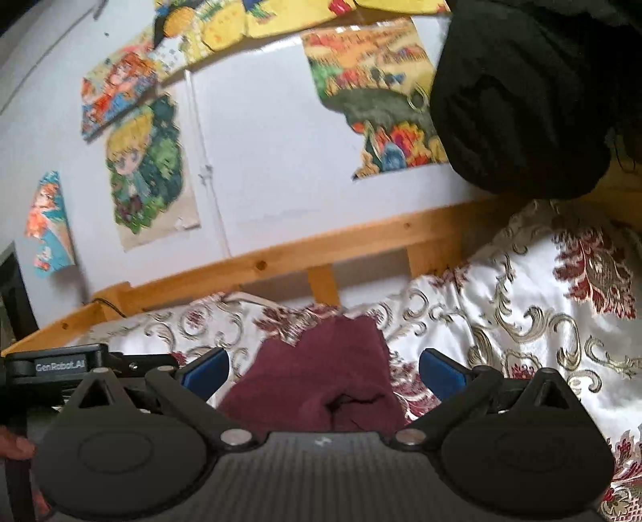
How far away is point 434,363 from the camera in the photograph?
4.24 inches

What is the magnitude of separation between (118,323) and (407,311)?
21.59 inches

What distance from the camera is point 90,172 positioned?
2.022ft

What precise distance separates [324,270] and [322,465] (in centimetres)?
51.4

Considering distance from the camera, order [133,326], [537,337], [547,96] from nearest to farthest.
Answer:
[547,96], [537,337], [133,326]

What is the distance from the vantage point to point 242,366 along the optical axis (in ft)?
1.565

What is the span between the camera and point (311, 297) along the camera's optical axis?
58.9cm

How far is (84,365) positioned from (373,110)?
61.8 centimetres

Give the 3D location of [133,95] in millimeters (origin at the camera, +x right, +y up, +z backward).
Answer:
(-500, 479, -547)

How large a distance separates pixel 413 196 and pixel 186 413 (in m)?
0.591

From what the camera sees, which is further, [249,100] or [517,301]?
[249,100]

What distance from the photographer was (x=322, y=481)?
44mm

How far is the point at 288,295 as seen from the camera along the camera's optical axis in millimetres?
595

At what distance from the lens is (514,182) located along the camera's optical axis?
28.9cm

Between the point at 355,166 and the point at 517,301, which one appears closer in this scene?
the point at 517,301

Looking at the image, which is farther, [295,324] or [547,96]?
[295,324]

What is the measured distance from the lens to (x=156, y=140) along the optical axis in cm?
58.4

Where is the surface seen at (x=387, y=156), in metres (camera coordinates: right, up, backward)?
(0.129, 0.250, -0.562)

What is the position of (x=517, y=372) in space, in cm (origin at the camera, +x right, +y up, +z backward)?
(21.1, -10.2, -26.5)

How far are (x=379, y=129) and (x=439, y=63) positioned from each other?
0.256 meters

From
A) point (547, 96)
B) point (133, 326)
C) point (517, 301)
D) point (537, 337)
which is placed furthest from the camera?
point (133, 326)

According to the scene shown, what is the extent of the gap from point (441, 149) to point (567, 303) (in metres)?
0.410

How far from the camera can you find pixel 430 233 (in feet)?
1.713
